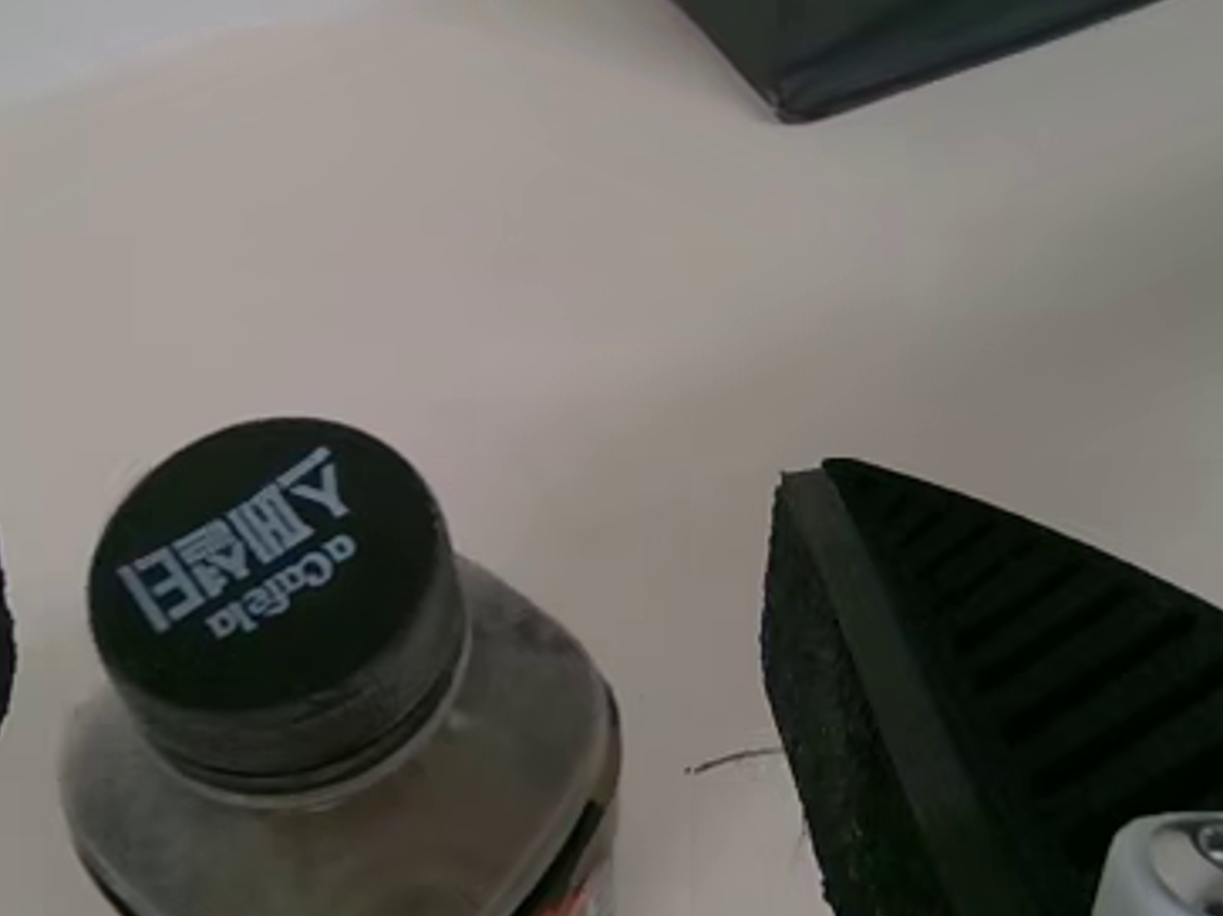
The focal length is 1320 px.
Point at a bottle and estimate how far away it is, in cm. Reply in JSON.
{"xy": [345, 756], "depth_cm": 13.7}
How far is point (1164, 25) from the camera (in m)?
0.44
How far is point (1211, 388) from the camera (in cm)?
34.3
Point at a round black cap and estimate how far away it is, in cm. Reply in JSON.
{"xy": [277, 587], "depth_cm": 13.6}
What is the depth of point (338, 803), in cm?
14.4
